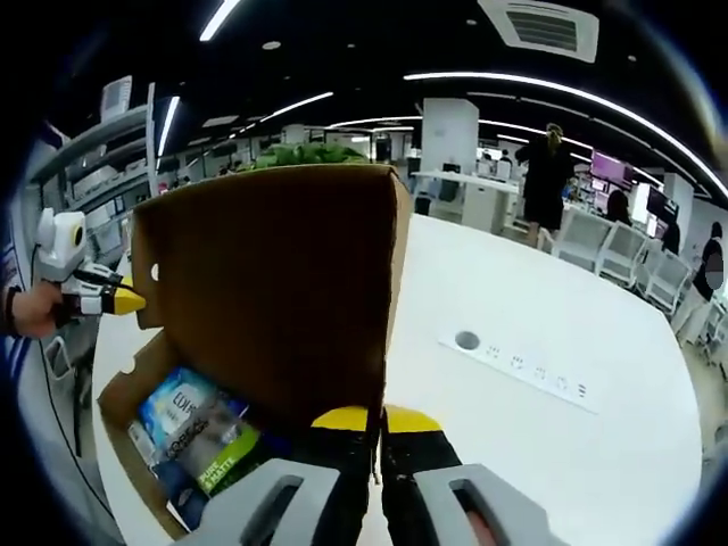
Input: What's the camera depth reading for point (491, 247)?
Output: 0.69 metres
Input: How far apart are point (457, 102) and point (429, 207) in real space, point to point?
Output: 2.87 metres
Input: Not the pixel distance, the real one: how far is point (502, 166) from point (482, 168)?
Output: 0.45 metres
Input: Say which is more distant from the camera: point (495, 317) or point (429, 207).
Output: Point (429, 207)
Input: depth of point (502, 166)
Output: 4.12 metres
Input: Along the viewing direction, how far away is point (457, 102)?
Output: 3.83 metres
